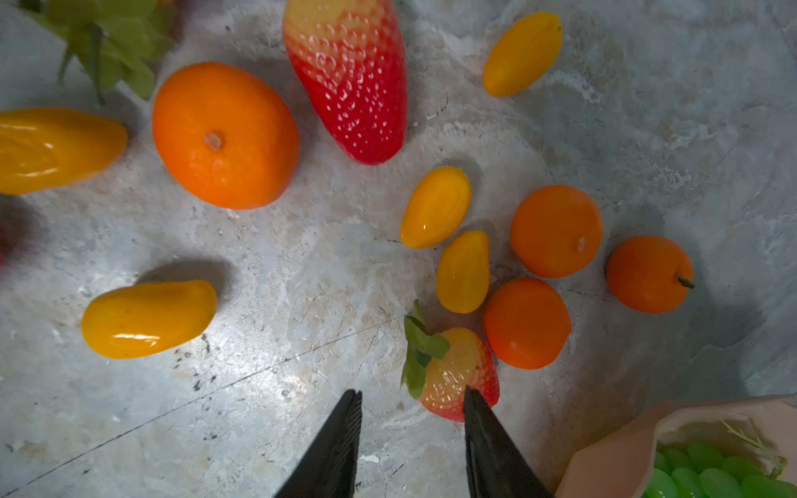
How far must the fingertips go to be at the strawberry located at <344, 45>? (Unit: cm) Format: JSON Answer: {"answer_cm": 11}
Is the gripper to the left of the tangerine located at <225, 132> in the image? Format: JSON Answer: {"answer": false}
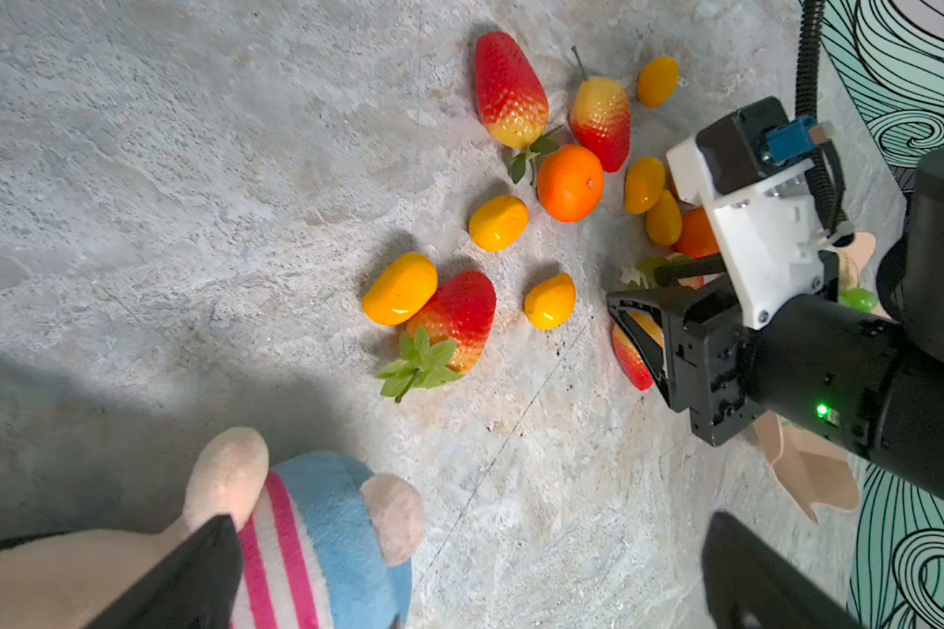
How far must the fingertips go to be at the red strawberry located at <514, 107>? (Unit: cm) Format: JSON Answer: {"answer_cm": 20}
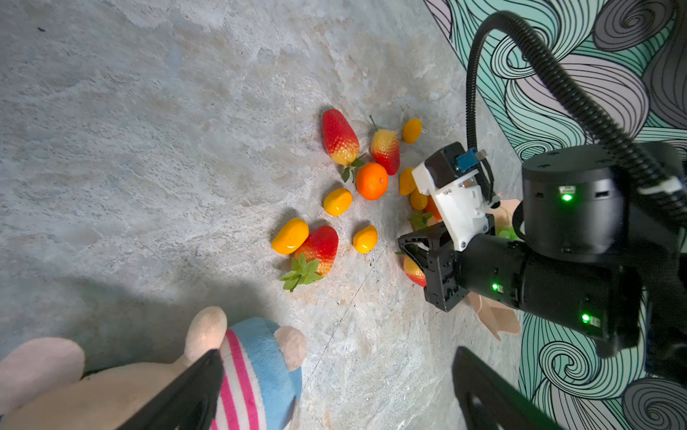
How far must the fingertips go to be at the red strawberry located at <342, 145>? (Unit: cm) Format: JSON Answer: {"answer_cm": 21}
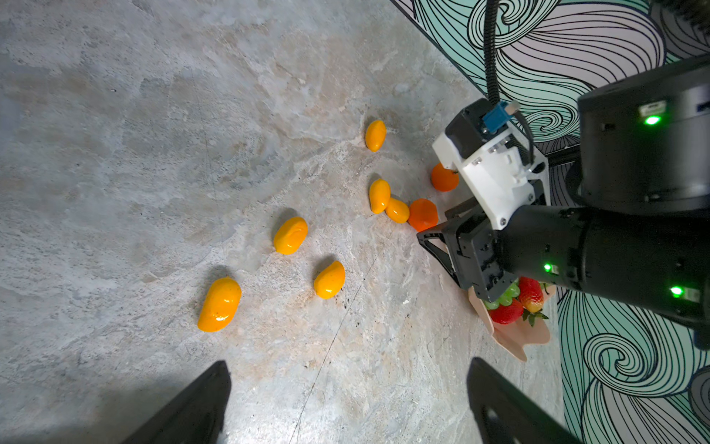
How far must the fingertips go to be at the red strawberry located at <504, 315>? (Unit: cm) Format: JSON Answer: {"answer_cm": 37}
